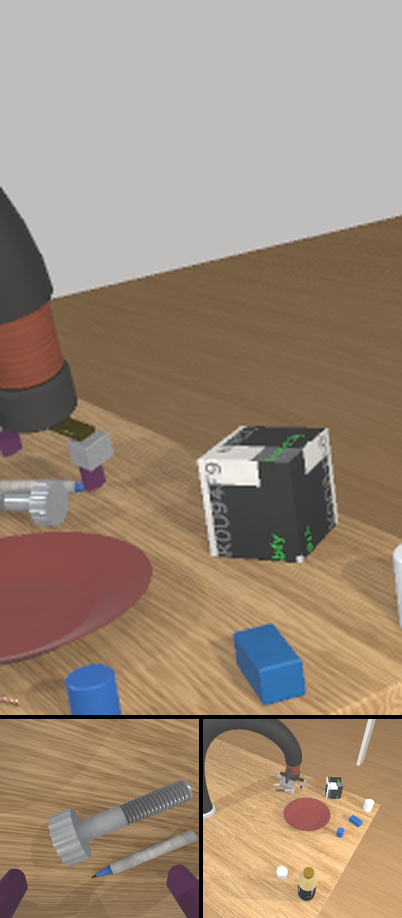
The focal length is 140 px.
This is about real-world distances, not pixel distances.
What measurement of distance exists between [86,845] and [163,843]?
0.283ft

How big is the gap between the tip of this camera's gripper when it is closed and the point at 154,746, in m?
0.098

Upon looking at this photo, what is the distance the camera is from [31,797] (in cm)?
9.7

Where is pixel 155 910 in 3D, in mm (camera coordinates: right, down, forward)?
(91, 150, 231)

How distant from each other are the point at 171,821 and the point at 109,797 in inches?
2.70

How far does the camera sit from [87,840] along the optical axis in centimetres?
9.5

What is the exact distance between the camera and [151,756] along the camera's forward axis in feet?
0.329

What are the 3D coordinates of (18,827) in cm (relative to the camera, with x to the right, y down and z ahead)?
(-6.5, 0.8, 10.8)

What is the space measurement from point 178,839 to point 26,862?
14.9 centimetres

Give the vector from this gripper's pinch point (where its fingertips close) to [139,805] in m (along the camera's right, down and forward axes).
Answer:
(0.029, -0.049, 0.000)

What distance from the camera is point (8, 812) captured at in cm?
10.0

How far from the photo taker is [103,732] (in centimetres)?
8.6

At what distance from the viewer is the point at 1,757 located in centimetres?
8.2

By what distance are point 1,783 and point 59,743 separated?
0.154ft

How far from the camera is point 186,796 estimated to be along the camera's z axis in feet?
0.302

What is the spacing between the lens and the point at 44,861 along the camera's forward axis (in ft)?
0.430

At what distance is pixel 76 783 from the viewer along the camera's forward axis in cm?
9.9

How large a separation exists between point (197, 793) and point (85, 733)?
0.351 ft

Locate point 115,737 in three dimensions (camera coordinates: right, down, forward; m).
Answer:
(0.010, -0.052, 0.089)
